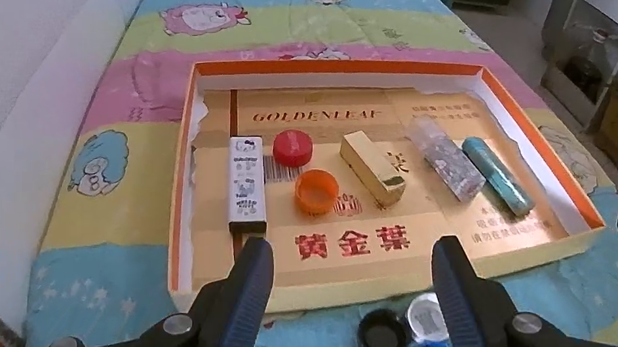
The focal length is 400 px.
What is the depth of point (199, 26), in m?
0.471
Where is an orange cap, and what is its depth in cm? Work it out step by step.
Location: (314, 188)
Edges: (295, 183), (335, 200)
Span in the image = √((335 − 295)² + (200 − 183)²) = 43 px
Real span ≈ 3.0 cm
Distance = focal length × real span ÷ span in the image = 400 × 3.0 ÷ 43 = 27.9 cm
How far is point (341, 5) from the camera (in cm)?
57.3
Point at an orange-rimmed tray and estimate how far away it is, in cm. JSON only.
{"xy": [358, 253], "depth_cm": 25.5}
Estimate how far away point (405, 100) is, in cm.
39.7
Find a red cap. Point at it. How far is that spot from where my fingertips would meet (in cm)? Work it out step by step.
Where the fingertips would meet: pixel (354, 246), depth ≈ 13.1 cm
Red cap: pixel (292, 146), depth ≈ 29.6 cm
Forward = object depth − fingertip depth = 29.6 − 13.1 = 16.5 cm
Right of the fingertips ≈ -4.6 cm
Down from the fingertips ≈ -3.1 cm
Distance = √(forward² + right² + down²) = √(16.5² + (-4.6)² + (-3.1)²) = 17.4 cm
